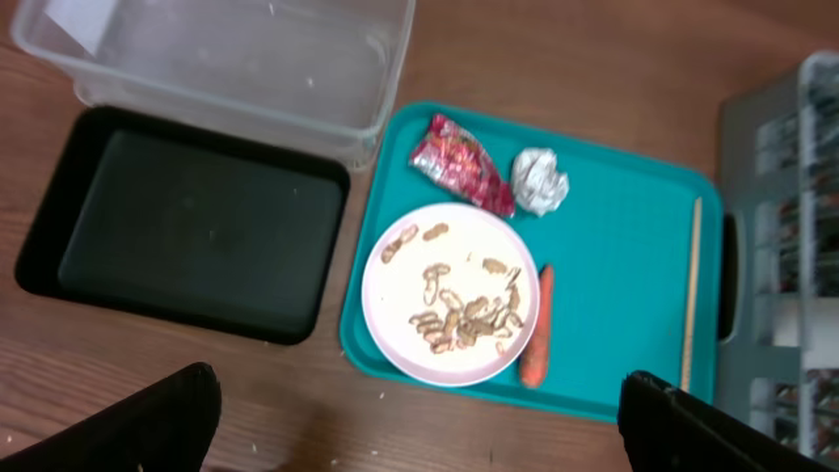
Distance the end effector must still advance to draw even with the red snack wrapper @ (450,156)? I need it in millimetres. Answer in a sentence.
In the gripper's forward direction, the gap from the tips to the red snack wrapper @ (450,156) measures 392 mm.
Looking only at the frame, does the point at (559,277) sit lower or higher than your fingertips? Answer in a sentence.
In the frame, the point at (559,277) appears higher than the fingertips.
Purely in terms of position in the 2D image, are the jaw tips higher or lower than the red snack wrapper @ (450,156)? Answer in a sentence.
The jaw tips are lower in the 2D image.
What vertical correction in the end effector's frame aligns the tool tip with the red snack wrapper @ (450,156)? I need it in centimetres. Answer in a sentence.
The TCP, moving up or down in gripper coordinates to center on the red snack wrapper @ (450,156), needs to go 5.5 cm down.
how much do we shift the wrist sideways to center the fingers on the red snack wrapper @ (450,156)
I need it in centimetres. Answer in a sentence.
Centering the tool tip on the red snack wrapper @ (450,156) calls for a sideways translation of 3.2 cm to the right.
